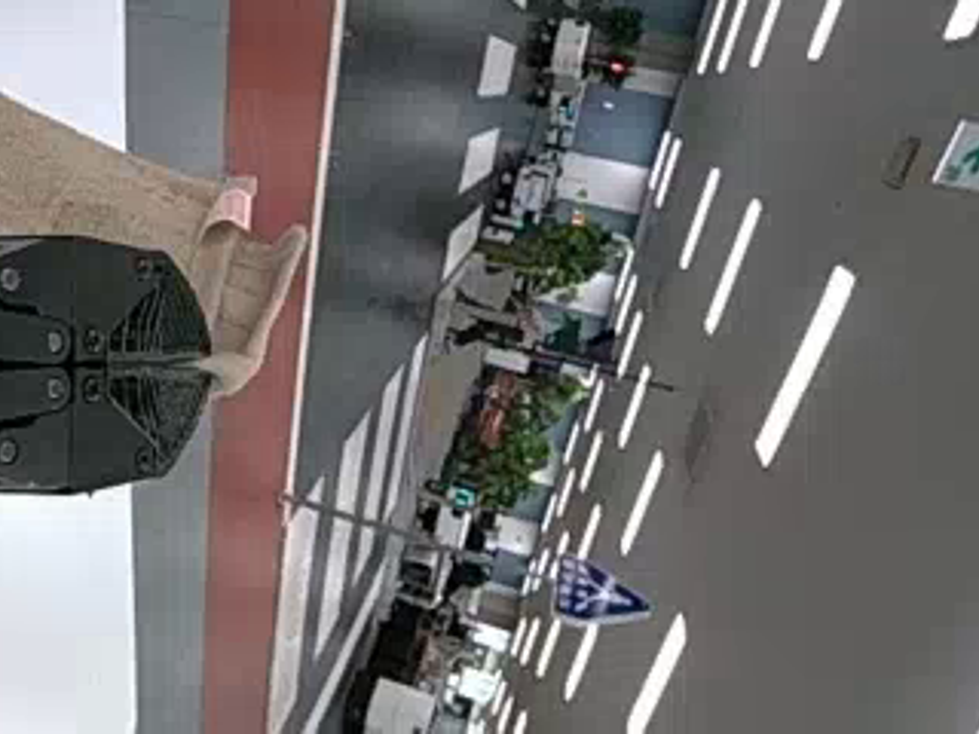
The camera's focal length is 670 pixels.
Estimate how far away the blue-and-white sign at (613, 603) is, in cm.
324.8
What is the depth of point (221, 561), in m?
3.33
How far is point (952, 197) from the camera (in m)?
2.89
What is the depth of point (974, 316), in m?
2.52
